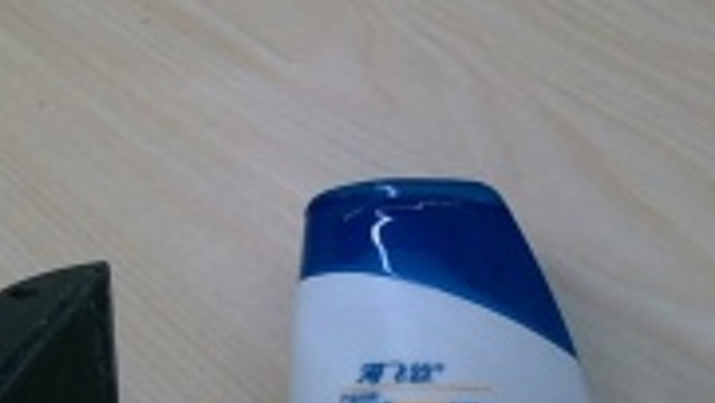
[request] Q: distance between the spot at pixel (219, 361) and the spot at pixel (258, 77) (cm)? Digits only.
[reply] 8.3
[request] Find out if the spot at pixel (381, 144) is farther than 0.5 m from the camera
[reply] no
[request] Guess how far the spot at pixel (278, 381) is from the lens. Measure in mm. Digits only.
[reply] 184
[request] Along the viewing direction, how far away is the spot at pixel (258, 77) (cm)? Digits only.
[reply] 23.4
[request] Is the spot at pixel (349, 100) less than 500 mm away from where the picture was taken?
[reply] yes
